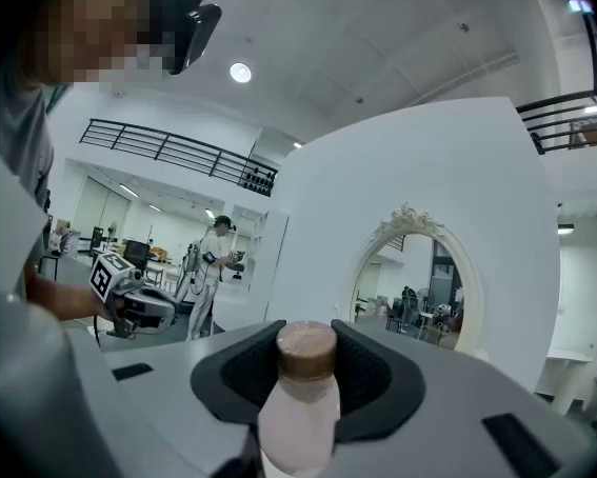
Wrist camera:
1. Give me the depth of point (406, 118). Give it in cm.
62.2 centimeters
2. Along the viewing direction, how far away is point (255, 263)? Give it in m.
1.823 meters
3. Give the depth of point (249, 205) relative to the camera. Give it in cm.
373.2 centimeters
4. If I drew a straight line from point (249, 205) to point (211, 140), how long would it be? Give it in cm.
224.9 centimeters
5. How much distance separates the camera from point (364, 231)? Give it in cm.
71.1 centimeters
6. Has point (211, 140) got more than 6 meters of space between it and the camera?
no
